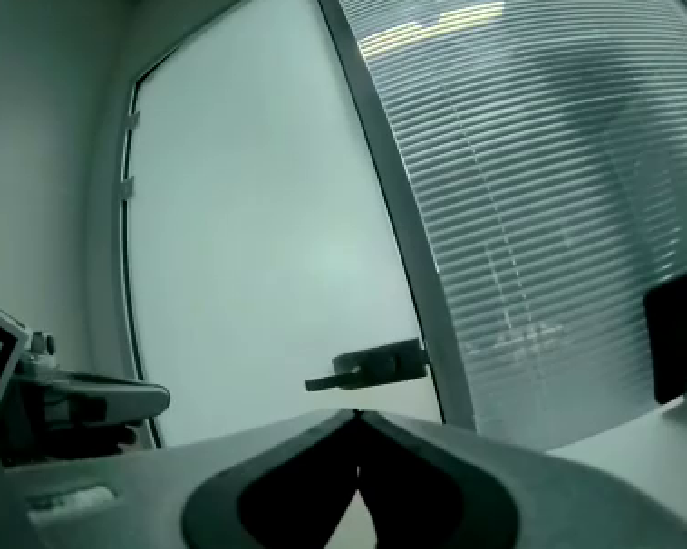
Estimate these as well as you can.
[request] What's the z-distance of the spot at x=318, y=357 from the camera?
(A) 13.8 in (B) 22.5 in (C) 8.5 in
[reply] B
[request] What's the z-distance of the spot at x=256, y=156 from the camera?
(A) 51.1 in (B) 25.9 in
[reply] B
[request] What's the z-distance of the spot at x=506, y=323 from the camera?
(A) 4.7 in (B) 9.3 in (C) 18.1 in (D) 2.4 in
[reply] C
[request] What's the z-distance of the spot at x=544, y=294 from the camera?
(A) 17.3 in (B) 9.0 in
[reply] A
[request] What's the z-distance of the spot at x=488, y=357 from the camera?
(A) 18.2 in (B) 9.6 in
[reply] A
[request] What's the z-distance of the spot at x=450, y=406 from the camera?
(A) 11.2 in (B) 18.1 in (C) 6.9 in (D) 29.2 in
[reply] B
